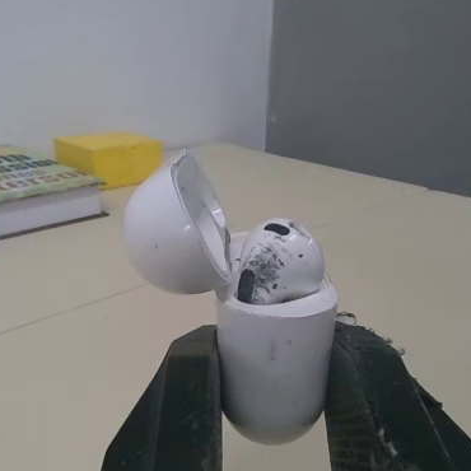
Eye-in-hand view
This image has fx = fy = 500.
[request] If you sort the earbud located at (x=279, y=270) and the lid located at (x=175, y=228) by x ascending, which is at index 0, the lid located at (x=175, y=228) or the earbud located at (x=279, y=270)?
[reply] The lid
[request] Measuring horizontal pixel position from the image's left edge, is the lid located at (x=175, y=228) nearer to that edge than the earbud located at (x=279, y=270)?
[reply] Yes
